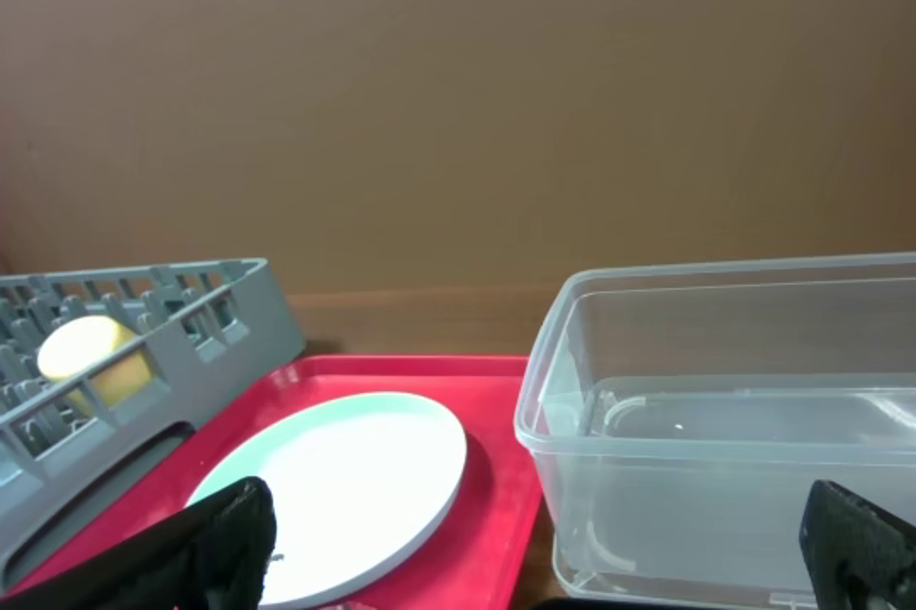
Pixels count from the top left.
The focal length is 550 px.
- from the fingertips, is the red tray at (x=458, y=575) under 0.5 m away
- yes
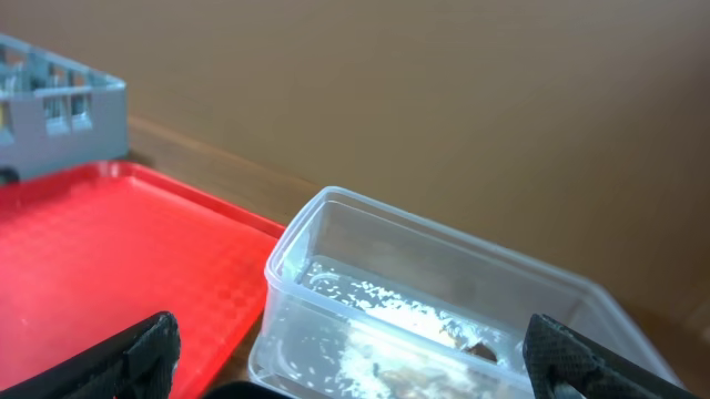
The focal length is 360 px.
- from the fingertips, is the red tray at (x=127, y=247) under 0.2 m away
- no
